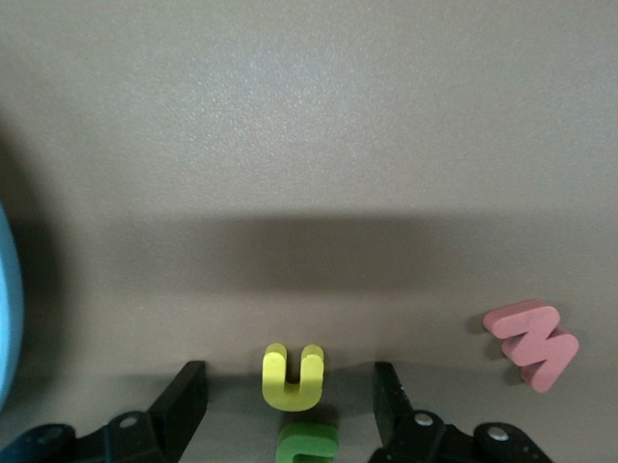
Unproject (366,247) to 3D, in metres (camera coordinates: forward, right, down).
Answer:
(0.139, 0.020, 0.004)

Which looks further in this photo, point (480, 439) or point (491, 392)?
point (491, 392)

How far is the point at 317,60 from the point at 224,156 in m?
0.046

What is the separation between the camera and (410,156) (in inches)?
5.26

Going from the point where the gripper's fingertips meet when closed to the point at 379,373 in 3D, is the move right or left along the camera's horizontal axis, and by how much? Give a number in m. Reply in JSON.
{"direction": "right", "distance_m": 0.036}

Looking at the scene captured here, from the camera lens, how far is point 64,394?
0.146 meters

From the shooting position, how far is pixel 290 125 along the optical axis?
132 mm

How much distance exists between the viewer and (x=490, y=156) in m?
0.134

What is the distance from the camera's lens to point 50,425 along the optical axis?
104 mm

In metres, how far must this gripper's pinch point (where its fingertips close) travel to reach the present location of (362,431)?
0.038

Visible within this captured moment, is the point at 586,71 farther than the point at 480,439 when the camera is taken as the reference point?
Yes

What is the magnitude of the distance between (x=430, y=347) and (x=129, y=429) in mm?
107

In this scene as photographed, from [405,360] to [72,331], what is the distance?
129 millimetres

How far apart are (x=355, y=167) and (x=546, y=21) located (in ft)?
0.265

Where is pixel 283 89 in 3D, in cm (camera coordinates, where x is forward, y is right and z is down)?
(13.0, -1.0, -5.1)

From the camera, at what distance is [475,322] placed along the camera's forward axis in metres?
0.144

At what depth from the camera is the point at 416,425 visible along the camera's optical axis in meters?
0.107

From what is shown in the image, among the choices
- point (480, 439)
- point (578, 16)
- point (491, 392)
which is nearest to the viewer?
point (480, 439)

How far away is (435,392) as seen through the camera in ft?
0.489

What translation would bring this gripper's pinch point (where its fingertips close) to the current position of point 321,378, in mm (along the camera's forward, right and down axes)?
(-24, 14, -8)

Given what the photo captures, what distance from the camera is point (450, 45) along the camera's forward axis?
0.128 meters

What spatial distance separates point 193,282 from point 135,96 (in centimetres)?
6.9

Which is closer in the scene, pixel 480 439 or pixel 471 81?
pixel 480 439

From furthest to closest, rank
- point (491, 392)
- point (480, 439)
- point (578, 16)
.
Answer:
point (491, 392) > point (578, 16) > point (480, 439)

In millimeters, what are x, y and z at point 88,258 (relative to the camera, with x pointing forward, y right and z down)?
(138, -83, 8)

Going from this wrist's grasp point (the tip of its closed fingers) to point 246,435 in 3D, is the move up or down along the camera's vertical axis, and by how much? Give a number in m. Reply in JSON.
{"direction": "down", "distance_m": 0.019}

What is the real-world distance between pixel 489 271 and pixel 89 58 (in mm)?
162
